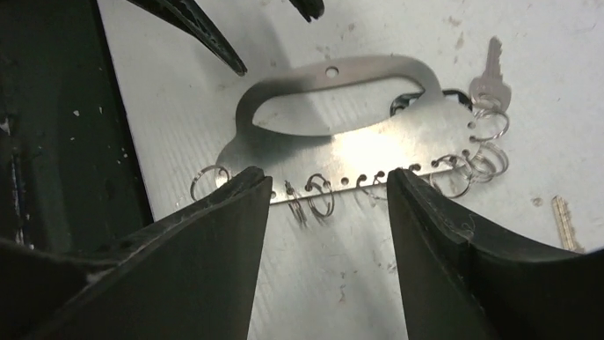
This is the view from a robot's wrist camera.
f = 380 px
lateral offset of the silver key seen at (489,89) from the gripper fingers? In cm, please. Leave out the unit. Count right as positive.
+9.7
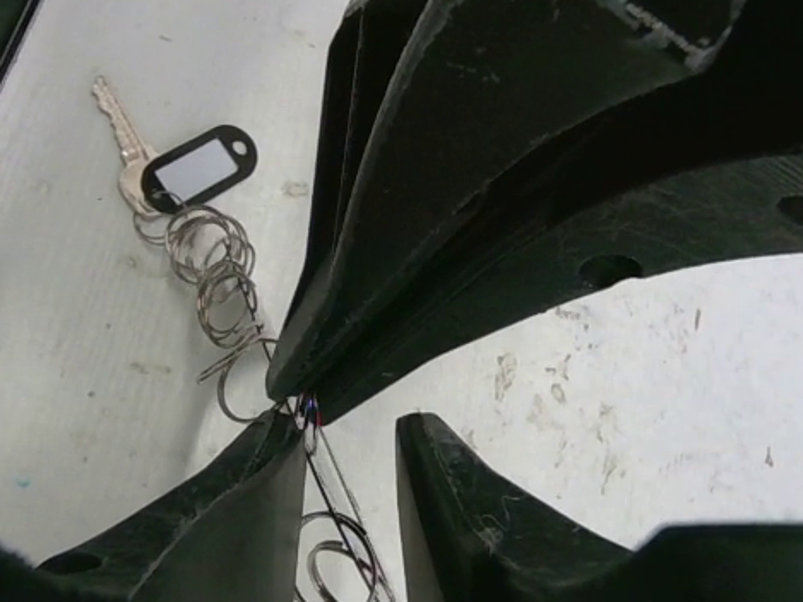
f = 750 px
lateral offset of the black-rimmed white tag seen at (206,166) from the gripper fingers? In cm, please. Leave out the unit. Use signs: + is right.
-5.4
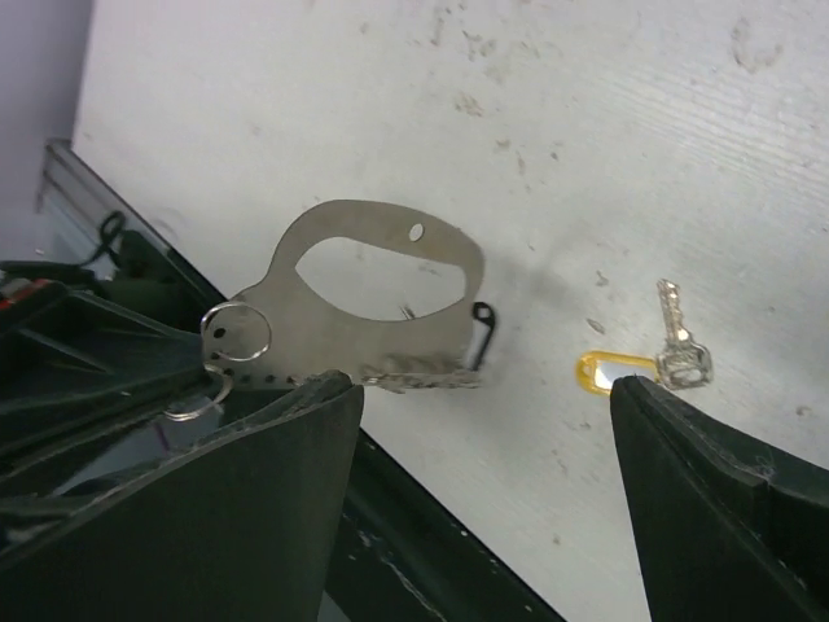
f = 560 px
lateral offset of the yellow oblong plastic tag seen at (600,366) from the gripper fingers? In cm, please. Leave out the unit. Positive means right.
+5.9
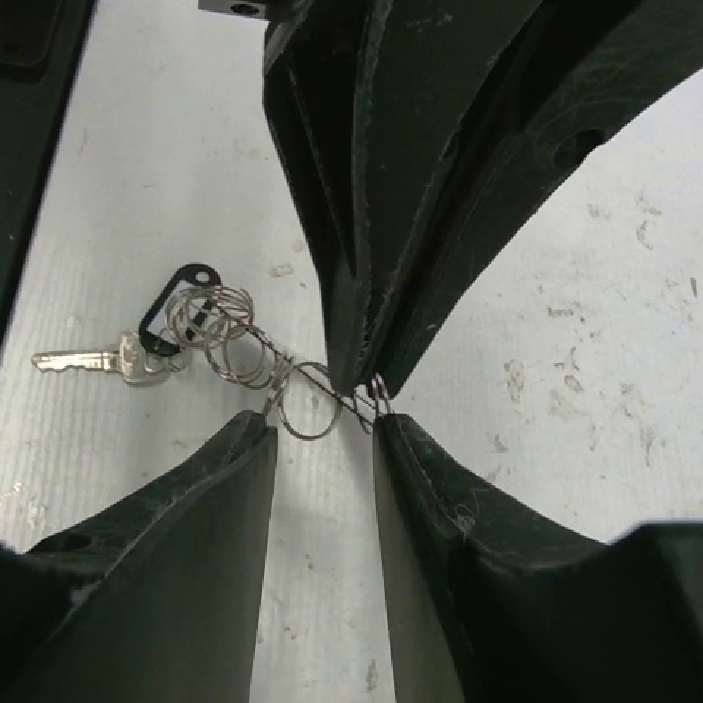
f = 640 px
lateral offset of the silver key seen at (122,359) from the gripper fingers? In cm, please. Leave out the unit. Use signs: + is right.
-8.4
